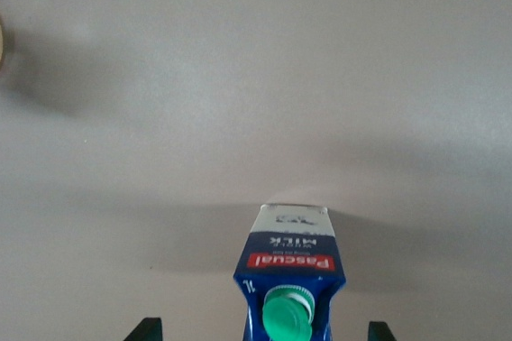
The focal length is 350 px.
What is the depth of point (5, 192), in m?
0.40
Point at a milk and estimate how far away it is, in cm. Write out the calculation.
Pixel: (290, 294)
Opposite edges: (244, 293), (333, 295)
Apparent size = √((333 − 244)² + (295 − 293)²) = 89 px
Actual size ≈ 5.5 cm
Distance from the camera = focal length × actual size / apparent size = 350 × 5.5 / 89 = 21.6 cm
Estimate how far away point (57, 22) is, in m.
0.35
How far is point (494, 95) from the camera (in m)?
0.37
